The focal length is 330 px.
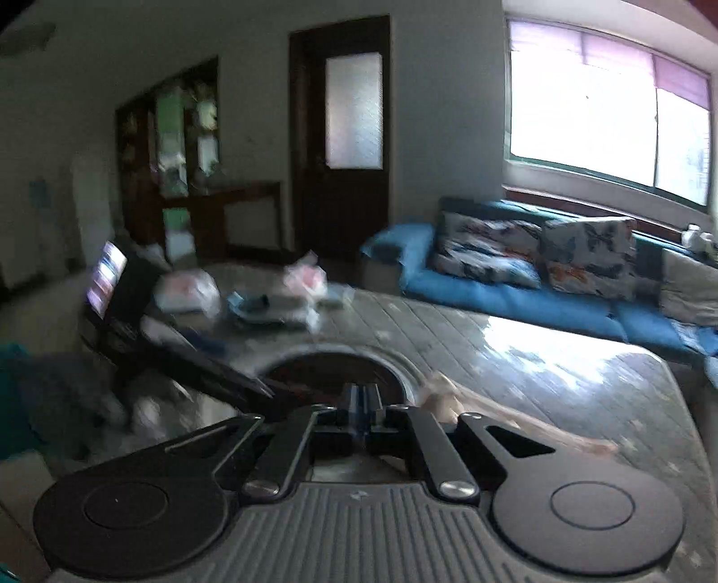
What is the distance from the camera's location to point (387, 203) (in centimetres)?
234.8

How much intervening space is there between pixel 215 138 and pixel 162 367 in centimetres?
326.9

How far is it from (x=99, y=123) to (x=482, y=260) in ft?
16.359

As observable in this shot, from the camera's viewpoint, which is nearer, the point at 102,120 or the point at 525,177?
the point at 525,177

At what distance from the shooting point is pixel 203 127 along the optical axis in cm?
286.6

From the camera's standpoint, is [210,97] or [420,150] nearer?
[420,150]

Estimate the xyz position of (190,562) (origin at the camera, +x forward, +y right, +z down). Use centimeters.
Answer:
(3.4, -2.5, 3.7)

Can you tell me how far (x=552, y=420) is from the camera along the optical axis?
1.295 ft

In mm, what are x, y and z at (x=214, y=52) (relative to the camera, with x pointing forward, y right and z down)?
(2301, -1388, -2506)

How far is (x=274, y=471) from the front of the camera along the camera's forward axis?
0.202ft

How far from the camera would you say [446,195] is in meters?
2.097

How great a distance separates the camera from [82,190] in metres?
2.834

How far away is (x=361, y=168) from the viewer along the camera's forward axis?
8.138ft

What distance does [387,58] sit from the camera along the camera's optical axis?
1877mm

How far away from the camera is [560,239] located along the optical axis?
66.03 inches

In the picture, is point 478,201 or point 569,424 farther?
point 478,201

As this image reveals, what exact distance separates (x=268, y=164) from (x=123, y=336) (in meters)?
2.769

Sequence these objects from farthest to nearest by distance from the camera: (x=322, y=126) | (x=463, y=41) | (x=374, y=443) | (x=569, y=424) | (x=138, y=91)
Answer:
(x=138, y=91)
(x=322, y=126)
(x=463, y=41)
(x=569, y=424)
(x=374, y=443)

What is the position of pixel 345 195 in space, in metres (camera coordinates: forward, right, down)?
(2.600, -0.101, -0.930)

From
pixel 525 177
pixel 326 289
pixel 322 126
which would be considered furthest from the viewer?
pixel 322 126

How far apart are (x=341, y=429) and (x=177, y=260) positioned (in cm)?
363.2

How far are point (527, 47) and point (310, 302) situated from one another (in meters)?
2.921

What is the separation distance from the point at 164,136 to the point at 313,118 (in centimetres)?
224.7
